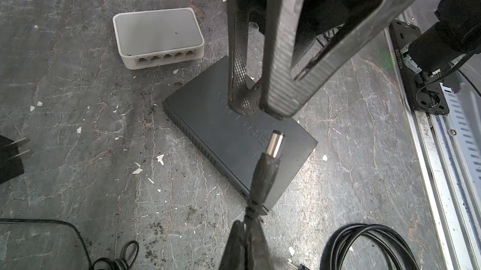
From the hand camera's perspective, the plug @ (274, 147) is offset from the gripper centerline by 4.3 centimetres up.
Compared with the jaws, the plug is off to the right.
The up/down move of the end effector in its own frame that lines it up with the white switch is 6.0 centimetres up.
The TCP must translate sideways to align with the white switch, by 11.0 centimetres left.
